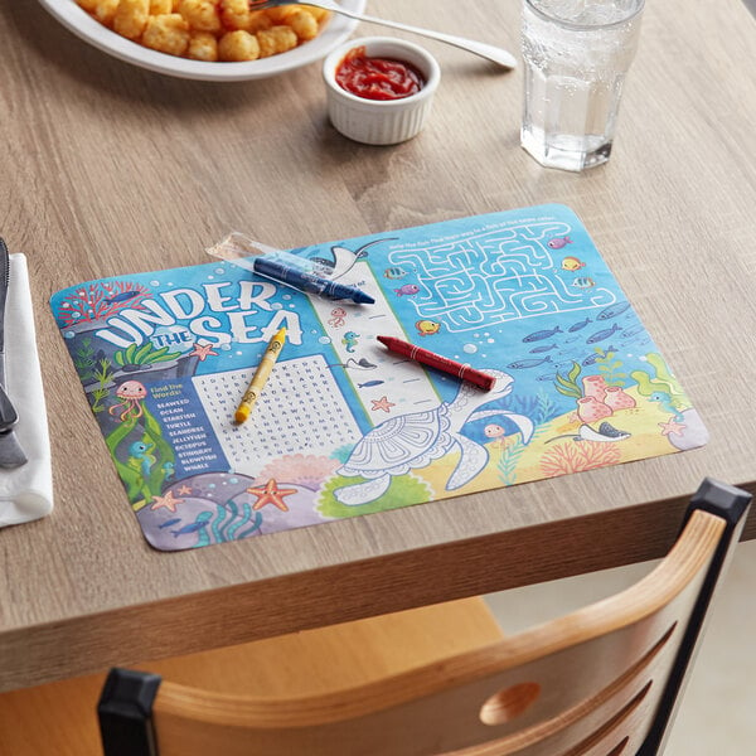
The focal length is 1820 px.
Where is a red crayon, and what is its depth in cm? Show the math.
Position in the image: (439, 362)
Edge pixels: (376, 337), (494, 383)
Span in the image = √((494 − 376)² + (383 − 337)²) = 127 px
Real span ≈ 7.9 cm
Distance from the camera = focal length × real span ÷ span in the image = 1820 × 7.9 ÷ 127 = 113.2 cm
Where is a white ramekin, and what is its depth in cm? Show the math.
Position in the image: (381, 110)
Edge pixels: (334, 126), (435, 59)
Span in the image = √((435 − 334)² + (126 − 59)²) = 121 px
Real span ≈ 8.6 cm
Distance from the camera = focal length × real span ÷ span in the image = 1820 × 8.6 ÷ 121 = 129.4 cm
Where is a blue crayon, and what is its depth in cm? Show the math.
Position in the image: (309, 281)
Edge pixels: (253, 263), (373, 301)
Span in the image = √((373 − 253)² + (301 − 263)²) = 126 px
Real span ≈ 8.1 cm
Distance from the camera = focal length × real span ÷ span in the image = 1820 × 8.1 ÷ 126 = 117.0 cm
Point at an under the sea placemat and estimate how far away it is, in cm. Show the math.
Position in the image: (369, 391)
Edge pixels: (92, 406), (657, 350)
Span in the image = √((657 − 92)² + (406 − 350)²) = 568 px
Real span ≈ 35.0 cm
Distance from the camera = focal length × real span ÷ span in the image = 1820 × 35.0 ÷ 568 = 112.1 cm
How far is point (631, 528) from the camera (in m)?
1.075
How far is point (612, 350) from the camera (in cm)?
114.8
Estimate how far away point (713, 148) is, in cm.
130.5
